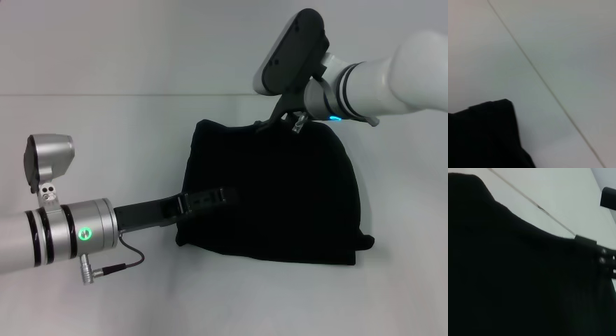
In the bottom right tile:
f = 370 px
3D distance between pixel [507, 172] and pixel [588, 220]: 30cm
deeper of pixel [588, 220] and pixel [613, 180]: pixel [613, 180]
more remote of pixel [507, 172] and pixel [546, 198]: pixel [546, 198]
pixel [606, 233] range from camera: 80cm
